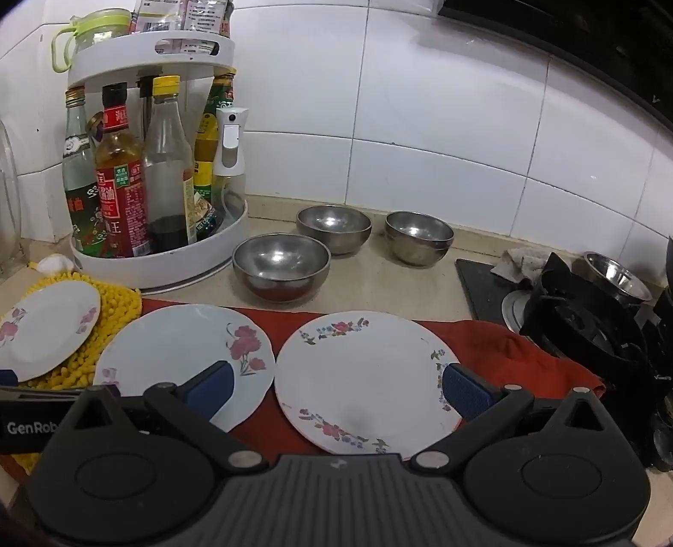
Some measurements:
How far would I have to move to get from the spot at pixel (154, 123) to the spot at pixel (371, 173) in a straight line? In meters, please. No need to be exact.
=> approx 0.38 m
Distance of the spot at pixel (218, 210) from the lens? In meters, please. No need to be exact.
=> 0.47 m, roughly.
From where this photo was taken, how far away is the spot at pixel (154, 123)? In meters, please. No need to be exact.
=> The camera is 0.28 m from the spot at pixel (154, 123).
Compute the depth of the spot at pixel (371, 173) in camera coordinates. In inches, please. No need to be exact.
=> Somewhere near 22 in.
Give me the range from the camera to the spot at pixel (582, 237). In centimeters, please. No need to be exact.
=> Looks like 54 cm.
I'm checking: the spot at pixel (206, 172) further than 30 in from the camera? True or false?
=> False.
